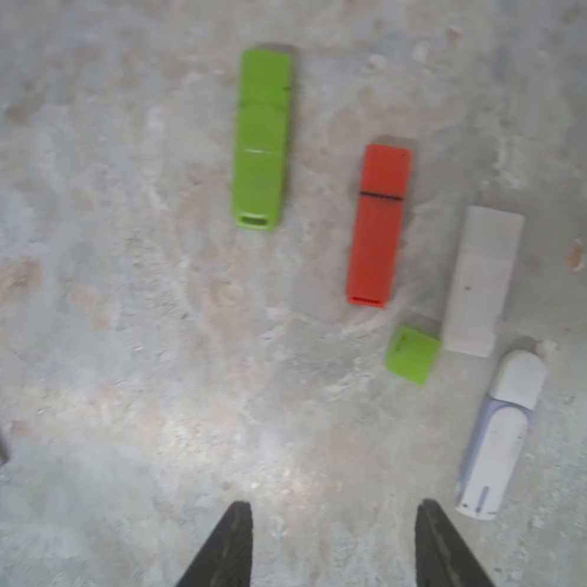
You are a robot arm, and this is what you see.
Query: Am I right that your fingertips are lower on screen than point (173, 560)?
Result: no
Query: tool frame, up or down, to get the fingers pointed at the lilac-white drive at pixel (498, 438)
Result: down
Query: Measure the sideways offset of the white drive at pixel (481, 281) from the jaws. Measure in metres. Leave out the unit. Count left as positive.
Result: -0.055
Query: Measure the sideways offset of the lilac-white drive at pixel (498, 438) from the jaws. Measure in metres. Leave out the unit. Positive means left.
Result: -0.064
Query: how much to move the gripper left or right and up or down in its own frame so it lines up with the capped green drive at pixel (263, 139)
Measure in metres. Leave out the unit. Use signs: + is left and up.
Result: (0.027, 0.069)
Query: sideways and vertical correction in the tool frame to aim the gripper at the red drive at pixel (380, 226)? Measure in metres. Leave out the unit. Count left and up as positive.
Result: (-0.016, 0.041)
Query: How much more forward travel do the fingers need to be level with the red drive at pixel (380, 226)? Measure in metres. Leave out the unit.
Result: 0.082
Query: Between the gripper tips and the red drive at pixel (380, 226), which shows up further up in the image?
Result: the red drive at pixel (380, 226)
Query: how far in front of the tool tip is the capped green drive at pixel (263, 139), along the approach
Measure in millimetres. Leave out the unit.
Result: 90
